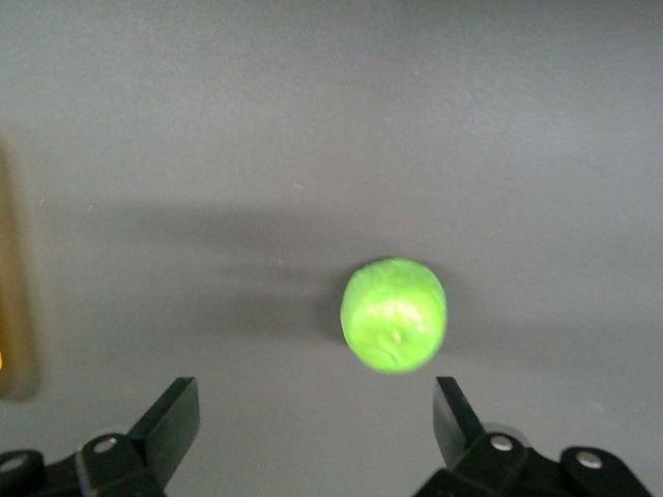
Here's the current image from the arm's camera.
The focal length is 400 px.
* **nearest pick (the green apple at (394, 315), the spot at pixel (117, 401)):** the green apple at (394, 315)
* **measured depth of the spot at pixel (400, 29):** 269 mm
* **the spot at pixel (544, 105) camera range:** 273 mm
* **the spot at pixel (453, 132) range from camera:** 283 mm
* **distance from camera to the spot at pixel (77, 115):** 303 mm
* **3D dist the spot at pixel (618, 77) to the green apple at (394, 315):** 219 mm
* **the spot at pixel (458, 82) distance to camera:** 275 mm
